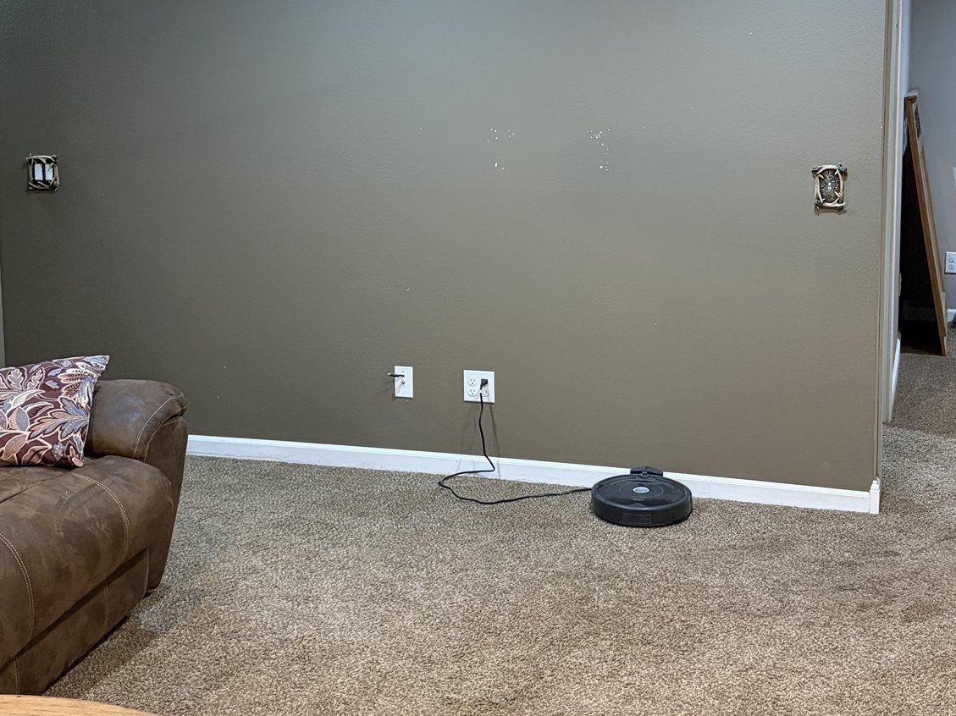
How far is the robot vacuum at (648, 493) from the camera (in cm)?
485.9
